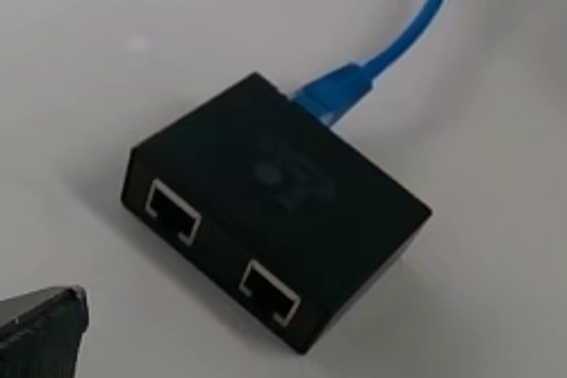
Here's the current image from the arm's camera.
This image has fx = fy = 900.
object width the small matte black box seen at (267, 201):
5.0 cm
